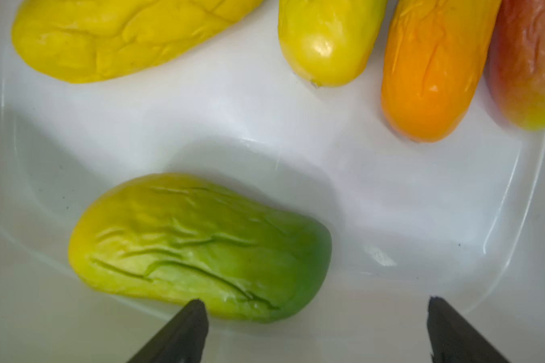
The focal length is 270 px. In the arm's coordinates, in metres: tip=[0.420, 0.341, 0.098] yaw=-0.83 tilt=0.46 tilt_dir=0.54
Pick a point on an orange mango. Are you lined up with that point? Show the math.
Orange mango: pixel (441, 26)
Going straight down, the gripper lands at: (306, 265)
Error right in the picture ≈ 0.060 m
Error up in the picture ≈ 0.109 m
Picture right, in the arm's axes = (cos(yaw), sin(yaw)) = (cos(-0.83), sin(-0.83)) = (0.675, -0.738)
Picture up, in the arm's axes = (-sin(yaw), cos(yaw)) = (0.738, 0.675)
Move = error right * picture right + error up * picture up = 0.060 * (0.675, -0.738) + 0.109 * (0.738, 0.675) = (0.121, 0.029) m
New position = tip + move = (0.420, 0.341) + (0.121, 0.029) = (0.541, 0.370) m
Distance to move = sqrt(0.121^2 + 0.029^2) = 0.124 m
Lined up (within 0.02 m)? 0.124 >= 0.02, so no
